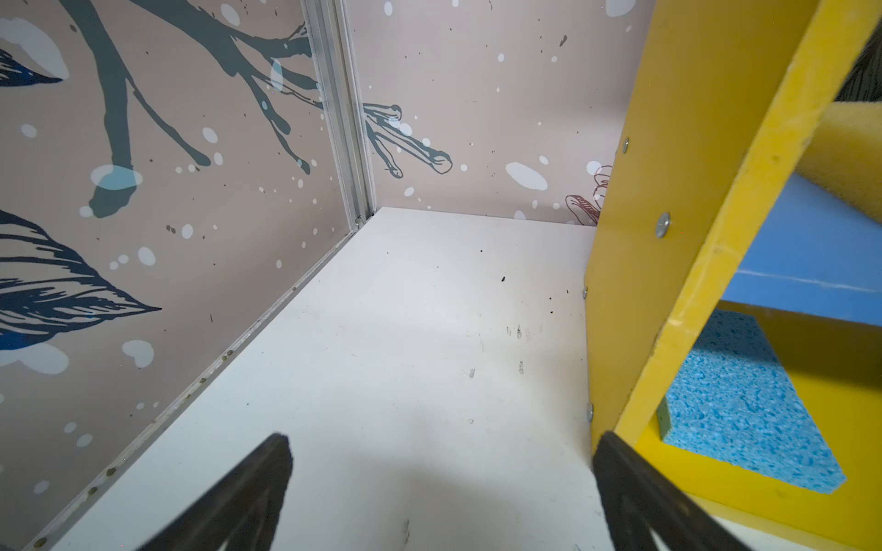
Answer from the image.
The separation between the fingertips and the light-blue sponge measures 0.197 metres.
